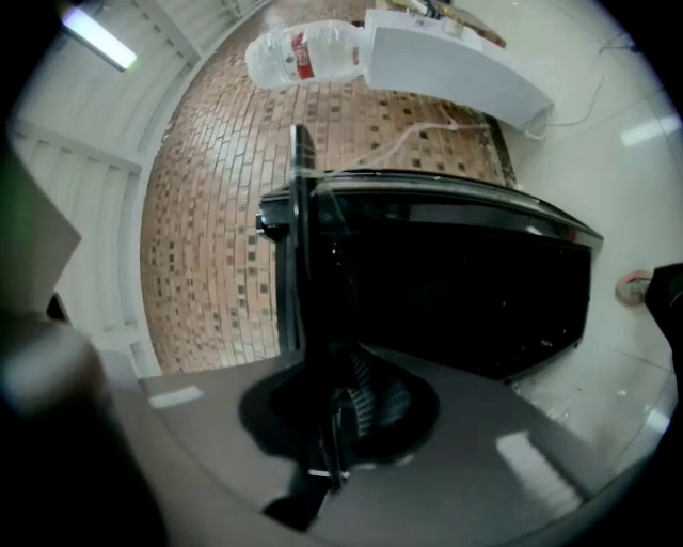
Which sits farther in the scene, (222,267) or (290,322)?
(222,267)

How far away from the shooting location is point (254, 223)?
24.63 inches

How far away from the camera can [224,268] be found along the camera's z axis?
64.2 cm

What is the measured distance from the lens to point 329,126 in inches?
23.04

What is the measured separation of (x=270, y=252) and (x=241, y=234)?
0.168m

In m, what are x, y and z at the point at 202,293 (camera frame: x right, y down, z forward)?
(-0.712, 0.132, 0.655)

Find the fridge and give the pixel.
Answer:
[459, 290]

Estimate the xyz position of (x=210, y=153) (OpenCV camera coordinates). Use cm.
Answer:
(-72.7, -62.7, 62.0)

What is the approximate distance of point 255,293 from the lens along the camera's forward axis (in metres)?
0.639

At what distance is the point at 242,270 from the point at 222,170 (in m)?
0.528

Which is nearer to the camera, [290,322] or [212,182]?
[290,322]

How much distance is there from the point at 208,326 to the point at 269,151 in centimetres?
91.5

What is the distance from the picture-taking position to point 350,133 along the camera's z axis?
0.582m

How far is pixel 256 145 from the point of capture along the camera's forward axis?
1.989ft

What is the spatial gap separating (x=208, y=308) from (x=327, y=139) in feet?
3.201

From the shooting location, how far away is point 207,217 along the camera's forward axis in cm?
63.6

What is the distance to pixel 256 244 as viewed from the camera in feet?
2.063
